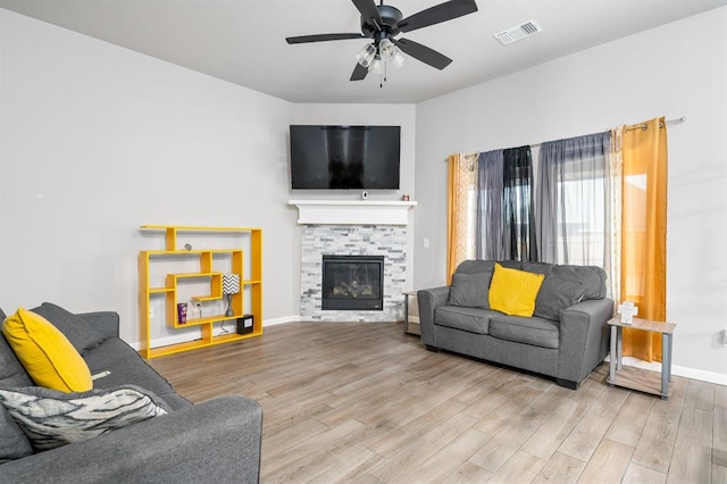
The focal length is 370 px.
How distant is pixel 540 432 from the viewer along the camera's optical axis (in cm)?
226

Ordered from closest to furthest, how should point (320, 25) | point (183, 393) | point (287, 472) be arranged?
1. point (287, 472)
2. point (183, 393)
3. point (320, 25)

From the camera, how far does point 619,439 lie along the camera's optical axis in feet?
7.16

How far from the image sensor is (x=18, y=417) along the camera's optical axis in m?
0.96

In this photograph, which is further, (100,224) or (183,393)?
(100,224)

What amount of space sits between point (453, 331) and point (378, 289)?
1.69m

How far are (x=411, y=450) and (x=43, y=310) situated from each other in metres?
2.41

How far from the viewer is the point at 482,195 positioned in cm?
437

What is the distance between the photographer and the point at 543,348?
3.03 meters

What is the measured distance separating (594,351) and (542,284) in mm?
698

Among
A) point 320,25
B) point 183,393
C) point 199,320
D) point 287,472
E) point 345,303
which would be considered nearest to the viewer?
point 287,472

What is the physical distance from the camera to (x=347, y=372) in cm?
321

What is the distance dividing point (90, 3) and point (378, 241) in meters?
3.72

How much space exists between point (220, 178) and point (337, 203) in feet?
4.79

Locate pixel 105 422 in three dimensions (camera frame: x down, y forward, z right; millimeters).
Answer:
(486, 1011, -698)

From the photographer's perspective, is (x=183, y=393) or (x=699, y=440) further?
(x=183, y=393)

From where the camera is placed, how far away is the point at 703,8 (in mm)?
2975

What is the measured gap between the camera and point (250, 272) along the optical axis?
4730mm

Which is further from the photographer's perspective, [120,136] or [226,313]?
[226,313]

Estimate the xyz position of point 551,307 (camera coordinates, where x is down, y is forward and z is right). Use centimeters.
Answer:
(58, 331, 166)

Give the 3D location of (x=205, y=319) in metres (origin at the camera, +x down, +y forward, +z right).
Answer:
(0.84, 4.04, -1.71)

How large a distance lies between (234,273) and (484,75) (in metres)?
3.70

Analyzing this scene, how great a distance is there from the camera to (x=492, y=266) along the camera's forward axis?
13.2 ft
